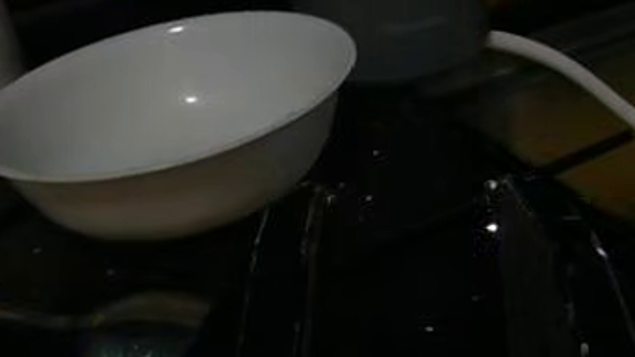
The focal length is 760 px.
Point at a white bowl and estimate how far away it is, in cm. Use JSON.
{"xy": [164, 131], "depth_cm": 34.5}
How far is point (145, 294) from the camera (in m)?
0.247
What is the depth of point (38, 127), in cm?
31.6
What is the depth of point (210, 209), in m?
0.264
